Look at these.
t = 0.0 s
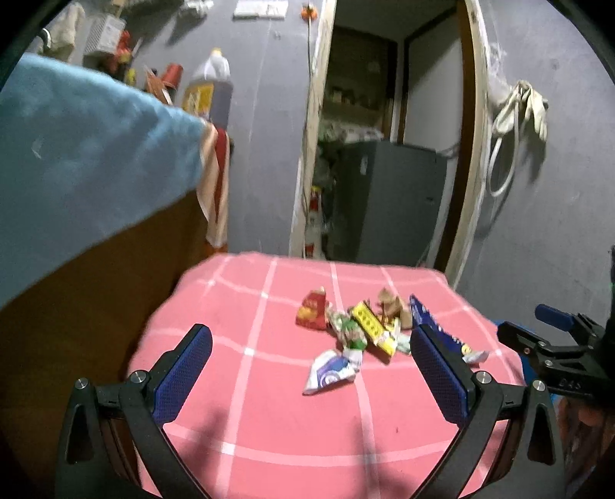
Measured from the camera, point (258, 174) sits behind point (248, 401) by 50.5 centimeters.
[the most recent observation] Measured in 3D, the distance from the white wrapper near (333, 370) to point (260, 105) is 70.1 centimeters.
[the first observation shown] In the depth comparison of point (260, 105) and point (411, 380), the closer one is point (411, 380).
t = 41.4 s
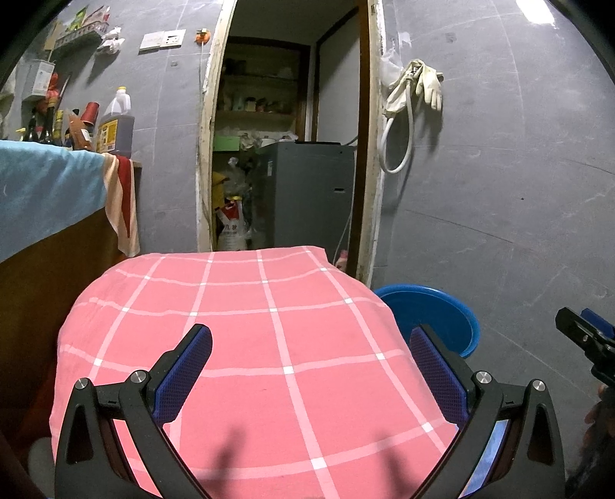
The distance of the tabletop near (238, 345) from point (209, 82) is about 85.2 centimeters.
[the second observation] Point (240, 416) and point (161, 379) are 12.8 centimeters apart.
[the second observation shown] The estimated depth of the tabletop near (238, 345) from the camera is 23.5 centimeters.
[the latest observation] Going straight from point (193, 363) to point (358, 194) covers 110.3 centimeters.
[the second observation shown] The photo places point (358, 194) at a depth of 108.9 centimeters.
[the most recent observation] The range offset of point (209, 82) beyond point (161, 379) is 54.2 centimeters.
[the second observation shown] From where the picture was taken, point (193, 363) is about 8.4 centimeters away.
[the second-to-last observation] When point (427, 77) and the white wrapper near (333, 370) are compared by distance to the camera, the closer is the white wrapper near (333, 370).
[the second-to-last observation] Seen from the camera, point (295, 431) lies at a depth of 14.7 centimeters.
